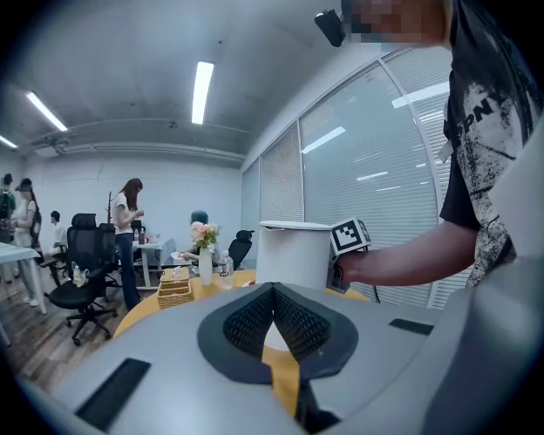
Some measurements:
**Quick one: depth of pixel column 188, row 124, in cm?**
242.4 cm

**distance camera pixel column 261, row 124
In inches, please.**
93.5 in

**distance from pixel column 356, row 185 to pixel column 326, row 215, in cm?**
36.4 cm

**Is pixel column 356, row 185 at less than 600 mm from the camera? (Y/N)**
N

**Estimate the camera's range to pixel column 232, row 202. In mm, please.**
3337 mm

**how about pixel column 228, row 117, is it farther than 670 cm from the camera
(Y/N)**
N

